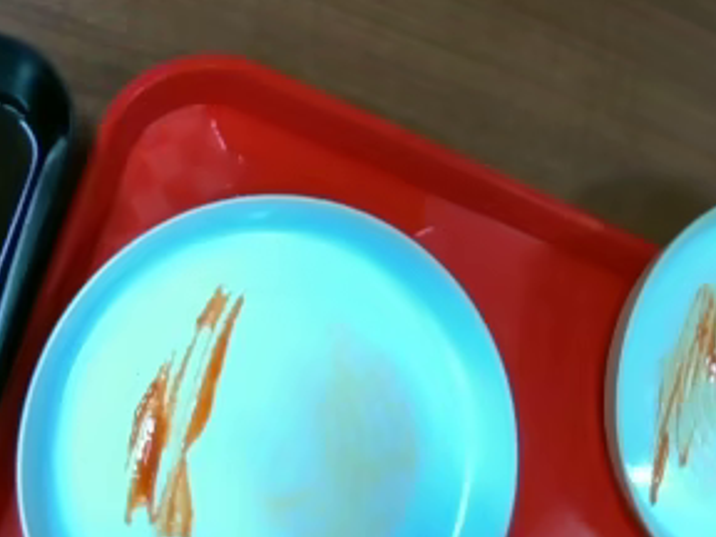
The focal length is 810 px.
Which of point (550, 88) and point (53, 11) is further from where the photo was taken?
point (550, 88)

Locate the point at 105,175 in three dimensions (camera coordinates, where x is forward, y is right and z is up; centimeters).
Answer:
(28.6, -9.0, 3.3)

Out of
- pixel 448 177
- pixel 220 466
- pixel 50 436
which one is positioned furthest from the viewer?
pixel 448 177

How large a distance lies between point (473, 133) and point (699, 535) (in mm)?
209

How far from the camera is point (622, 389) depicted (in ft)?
1.154

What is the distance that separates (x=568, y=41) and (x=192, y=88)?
0.190m

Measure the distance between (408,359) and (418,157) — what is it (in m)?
0.082

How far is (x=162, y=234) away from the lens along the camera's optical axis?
0.910 feet

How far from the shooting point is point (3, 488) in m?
0.258

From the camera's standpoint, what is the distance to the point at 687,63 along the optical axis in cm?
42.2

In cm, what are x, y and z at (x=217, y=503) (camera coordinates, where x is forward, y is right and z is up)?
(28.4, -5.0, -8.4)

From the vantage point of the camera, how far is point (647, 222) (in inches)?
15.54

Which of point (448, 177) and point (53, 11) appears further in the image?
point (448, 177)

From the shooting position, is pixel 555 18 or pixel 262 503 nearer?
pixel 262 503

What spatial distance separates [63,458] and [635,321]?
0.238 m

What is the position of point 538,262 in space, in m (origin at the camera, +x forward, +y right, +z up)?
(0.362, 0.080, 0.002)

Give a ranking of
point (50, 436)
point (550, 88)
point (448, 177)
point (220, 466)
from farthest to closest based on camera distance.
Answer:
point (550, 88), point (448, 177), point (220, 466), point (50, 436)

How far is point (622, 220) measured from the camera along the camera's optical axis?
0.388 metres

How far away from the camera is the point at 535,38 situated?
384mm

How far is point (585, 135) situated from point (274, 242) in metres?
0.170

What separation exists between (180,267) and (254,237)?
0.030m

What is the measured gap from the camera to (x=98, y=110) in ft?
0.973

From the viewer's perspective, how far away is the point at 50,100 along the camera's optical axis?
0.265 m
